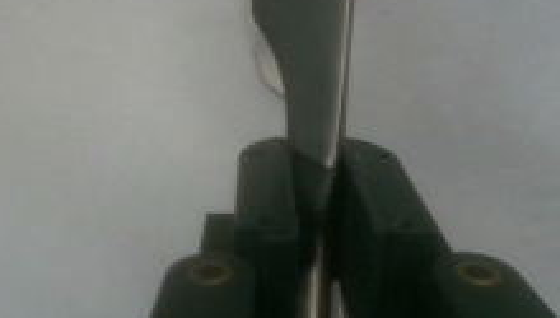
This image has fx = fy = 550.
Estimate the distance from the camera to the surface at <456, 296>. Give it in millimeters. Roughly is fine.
60 mm
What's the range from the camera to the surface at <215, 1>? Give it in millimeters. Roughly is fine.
158 mm
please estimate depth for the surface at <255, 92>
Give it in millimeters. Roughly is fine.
154 mm
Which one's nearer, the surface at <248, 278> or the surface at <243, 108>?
the surface at <248, 278>
